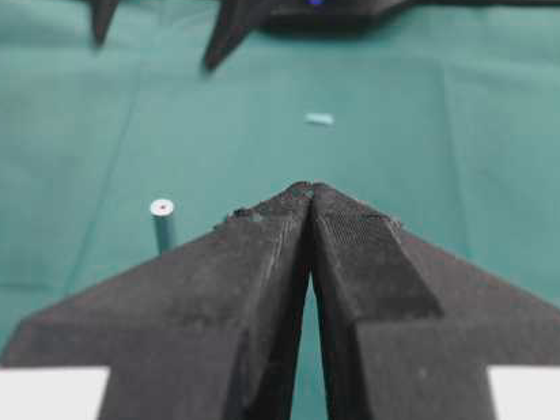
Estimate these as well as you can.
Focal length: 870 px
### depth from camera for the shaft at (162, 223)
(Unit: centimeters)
40.4 centimeters

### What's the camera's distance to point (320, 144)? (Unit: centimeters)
58.3 centimeters

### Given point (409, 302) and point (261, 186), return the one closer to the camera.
Point (409, 302)

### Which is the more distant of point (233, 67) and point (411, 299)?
Point (233, 67)

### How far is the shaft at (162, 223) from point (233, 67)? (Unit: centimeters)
27.3 centimeters

